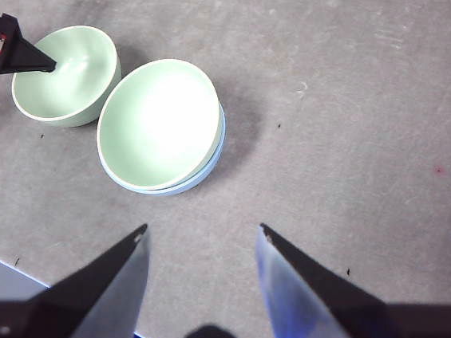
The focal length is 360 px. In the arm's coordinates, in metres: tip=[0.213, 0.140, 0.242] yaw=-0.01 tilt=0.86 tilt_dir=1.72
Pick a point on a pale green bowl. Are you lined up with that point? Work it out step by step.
Pale green bowl: pixel (67, 96)
Going straight down, the gripper lands at: (247, 304)
Gap right in the picture: about -0.225 m
Gap up in the picture: about 0.260 m
Picture right, in the arm's axes = (cos(yaw), sin(yaw)) = (cos(-0.01), sin(-0.01)) = (1.000, -0.010)
Picture up, in the arm's axes = (-sin(yaw), cos(yaw)) = (0.010, 1.000)
Move = gap right * picture right + gap up * picture up = -0.225 * (1.000, -0.010) + 0.260 * (0.010, 1.000) = (-0.222, 0.262) m
Goal = tip + move = (0.213, 0.140) + (-0.222, 0.262) = (-0.009, 0.402) m
Length of the move = sqrt((-0.222)^2 + 0.262^2) = 0.343 m
Lined up (within 0.02 m)? 0.343 >= 0.02, so no
